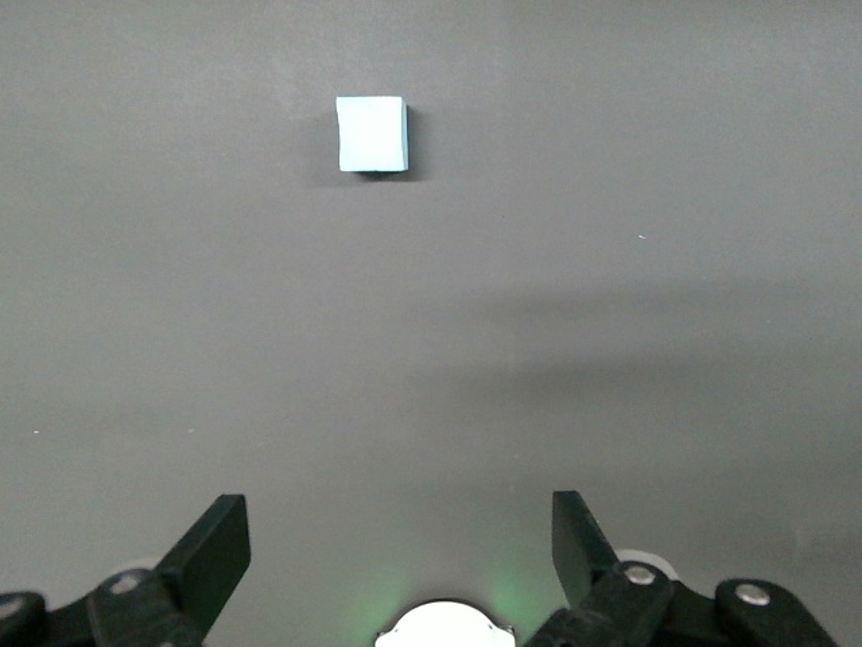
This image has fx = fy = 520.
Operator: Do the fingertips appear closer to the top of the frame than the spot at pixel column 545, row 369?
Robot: no
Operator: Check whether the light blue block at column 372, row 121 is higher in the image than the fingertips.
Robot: yes
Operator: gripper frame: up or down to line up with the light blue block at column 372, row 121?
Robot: up
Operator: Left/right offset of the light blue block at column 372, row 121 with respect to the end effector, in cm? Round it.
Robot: left: 5 cm
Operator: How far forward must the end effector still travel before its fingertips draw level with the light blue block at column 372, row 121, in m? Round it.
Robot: 0.31 m
